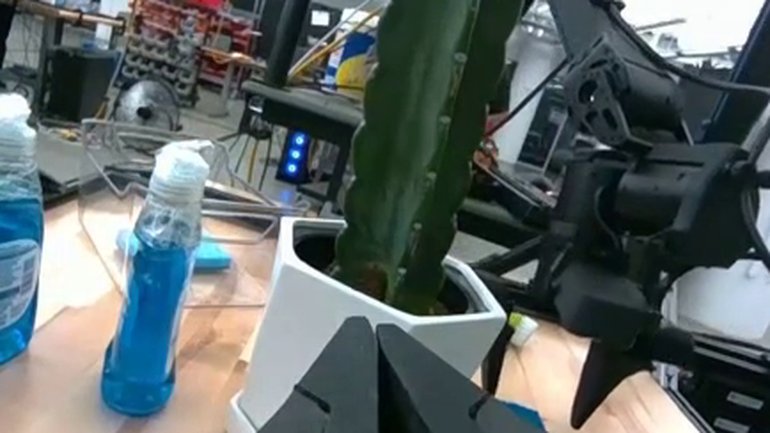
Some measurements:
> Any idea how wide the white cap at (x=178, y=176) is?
30 millimetres
